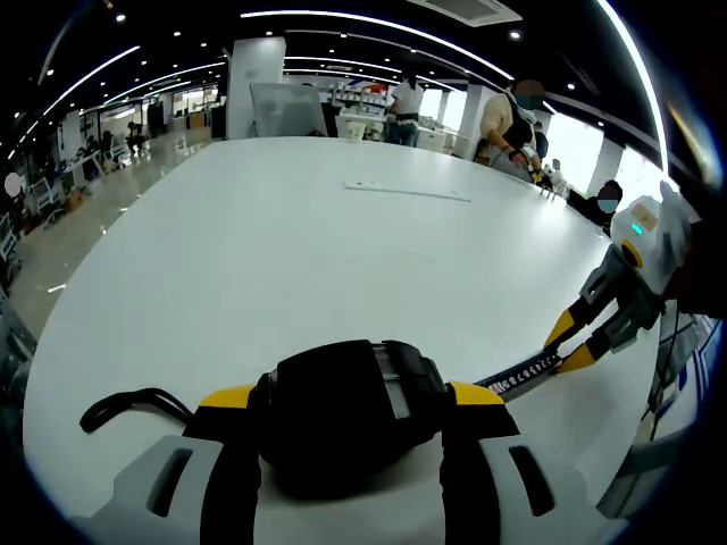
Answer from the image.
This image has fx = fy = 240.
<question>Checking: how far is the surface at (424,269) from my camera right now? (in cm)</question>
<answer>27.5 centimeters.</answer>
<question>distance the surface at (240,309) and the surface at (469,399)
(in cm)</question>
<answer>18.8 centimeters.</answer>
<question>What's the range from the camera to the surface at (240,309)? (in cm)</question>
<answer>19.3 centimeters.</answer>
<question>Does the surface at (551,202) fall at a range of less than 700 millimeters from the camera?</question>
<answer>No.</answer>
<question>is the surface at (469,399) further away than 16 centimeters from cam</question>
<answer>No.</answer>
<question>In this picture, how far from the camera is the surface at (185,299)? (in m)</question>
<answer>0.188 meters.</answer>
